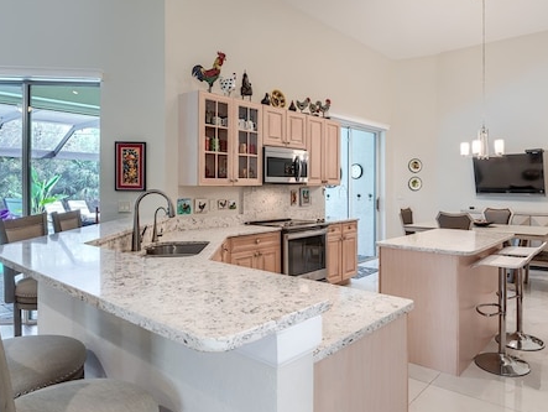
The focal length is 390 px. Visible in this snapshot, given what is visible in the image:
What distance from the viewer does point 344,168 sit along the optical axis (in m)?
7.38

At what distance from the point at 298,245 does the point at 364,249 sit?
3501 millimetres

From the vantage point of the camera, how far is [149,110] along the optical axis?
384cm

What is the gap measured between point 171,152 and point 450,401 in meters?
3.12

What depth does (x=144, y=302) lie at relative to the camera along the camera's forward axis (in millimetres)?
1074

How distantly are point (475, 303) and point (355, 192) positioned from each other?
467 cm

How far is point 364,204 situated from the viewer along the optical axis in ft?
24.3

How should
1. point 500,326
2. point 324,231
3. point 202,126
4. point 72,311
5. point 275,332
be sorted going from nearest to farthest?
point 275,332, point 72,311, point 500,326, point 202,126, point 324,231

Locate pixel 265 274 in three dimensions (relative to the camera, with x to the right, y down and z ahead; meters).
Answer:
(-0.02, 0.24, 1.37)

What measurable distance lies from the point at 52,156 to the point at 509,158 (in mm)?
6467

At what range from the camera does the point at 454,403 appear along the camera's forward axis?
91.4 inches

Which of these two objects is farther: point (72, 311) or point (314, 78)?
point (314, 78)

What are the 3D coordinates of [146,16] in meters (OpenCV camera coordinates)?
(-1.20, -1.82, 3.81)

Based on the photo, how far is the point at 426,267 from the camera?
2797 mm

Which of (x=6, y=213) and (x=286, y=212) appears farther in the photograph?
(x=286, y=212)

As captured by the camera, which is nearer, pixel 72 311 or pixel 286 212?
pixel 72 311

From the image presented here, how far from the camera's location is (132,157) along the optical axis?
12.7ft

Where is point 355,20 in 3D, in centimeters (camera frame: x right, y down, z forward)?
(122, -275, 550)

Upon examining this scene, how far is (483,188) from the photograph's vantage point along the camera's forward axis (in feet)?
20.8

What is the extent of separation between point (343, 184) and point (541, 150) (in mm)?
3413

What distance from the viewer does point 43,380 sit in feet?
5.06

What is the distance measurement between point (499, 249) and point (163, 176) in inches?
125

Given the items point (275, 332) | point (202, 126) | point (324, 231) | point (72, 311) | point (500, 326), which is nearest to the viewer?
point (275, 332)
